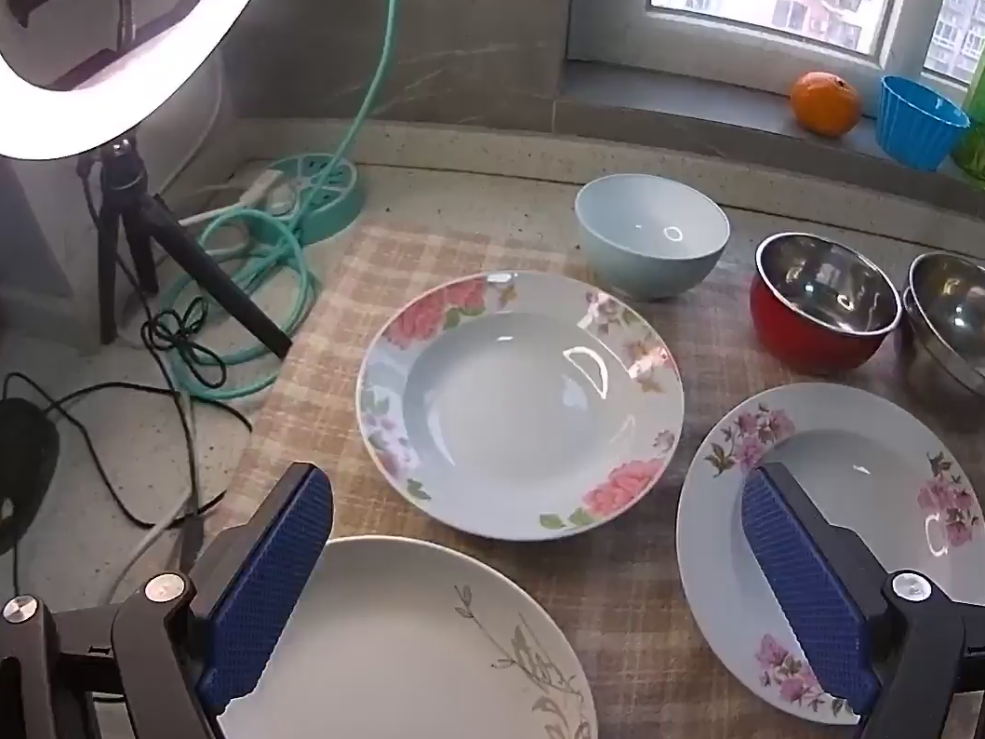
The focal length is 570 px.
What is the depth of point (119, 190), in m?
0.269
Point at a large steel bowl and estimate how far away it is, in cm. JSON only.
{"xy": [980, 340], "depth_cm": 34.4}
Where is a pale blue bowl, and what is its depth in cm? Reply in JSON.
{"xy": [652, 237], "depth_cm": 41.7}
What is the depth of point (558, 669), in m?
0.214
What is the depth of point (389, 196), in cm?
53.5
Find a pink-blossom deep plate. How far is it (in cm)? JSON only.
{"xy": [885, 492], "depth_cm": 29.3}
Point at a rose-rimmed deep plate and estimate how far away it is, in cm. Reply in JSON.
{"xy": [520, 405], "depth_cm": 33.5}
